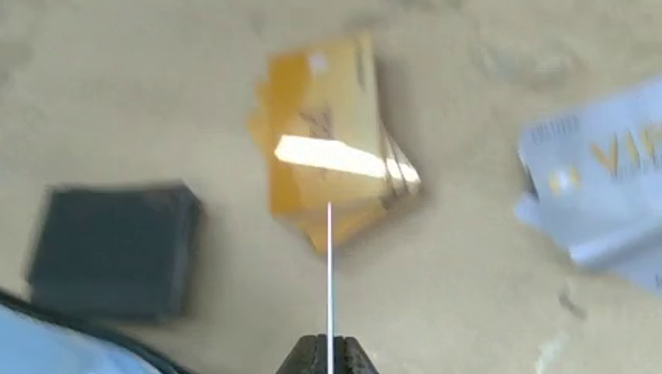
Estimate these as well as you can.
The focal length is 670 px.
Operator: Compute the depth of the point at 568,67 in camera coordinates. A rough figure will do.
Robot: From the viewpoint of this photo, the point at 568,67 is 12 inches away.
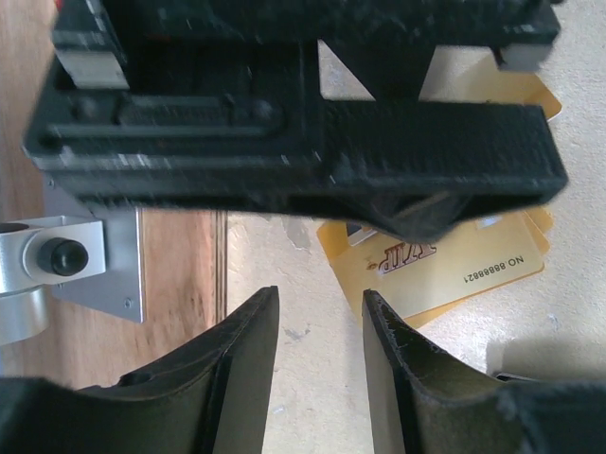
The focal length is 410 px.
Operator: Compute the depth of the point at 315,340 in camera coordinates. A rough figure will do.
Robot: From the viewpoint of this photo, the point at 315,340 is 9 inches away.
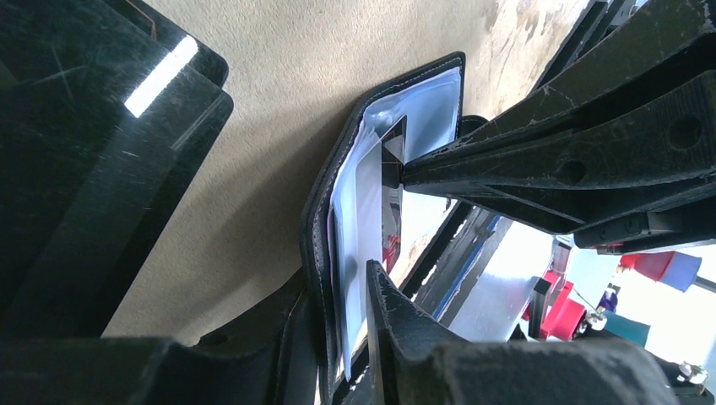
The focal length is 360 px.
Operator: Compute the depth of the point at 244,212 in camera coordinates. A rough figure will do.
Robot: From the viewpoint of this photo, the point at 244,212 is 5 inches away.
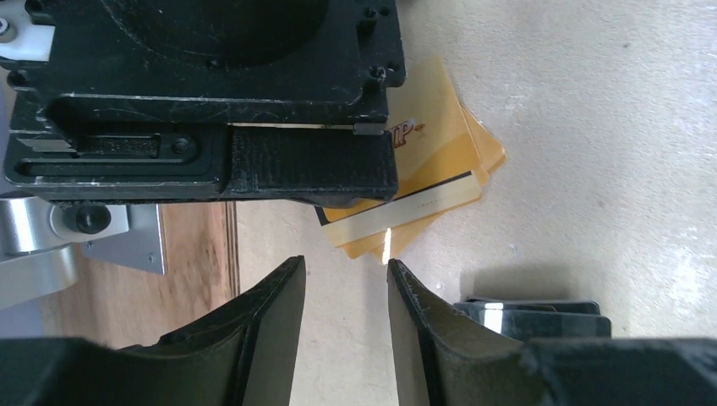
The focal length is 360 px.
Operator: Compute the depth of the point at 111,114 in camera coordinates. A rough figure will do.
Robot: From the viewpoint of this photo, the point at 111,114 is 3 inches away.
